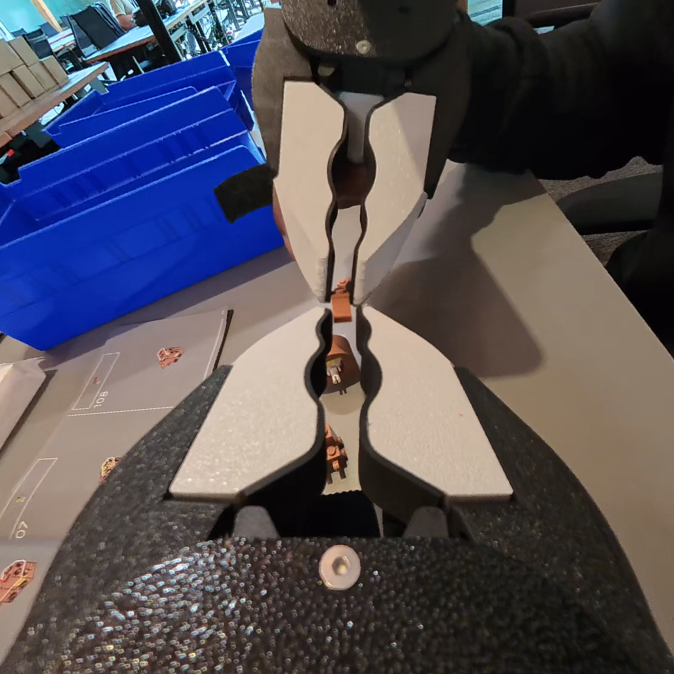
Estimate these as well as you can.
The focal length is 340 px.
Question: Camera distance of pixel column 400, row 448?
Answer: 0.071 metres

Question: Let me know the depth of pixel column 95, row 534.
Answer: 0.057 metres

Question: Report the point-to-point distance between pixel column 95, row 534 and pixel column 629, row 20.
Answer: 0.405 metres

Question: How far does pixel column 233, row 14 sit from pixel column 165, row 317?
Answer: 6.310 metres

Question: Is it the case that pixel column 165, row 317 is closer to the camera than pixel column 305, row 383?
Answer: no

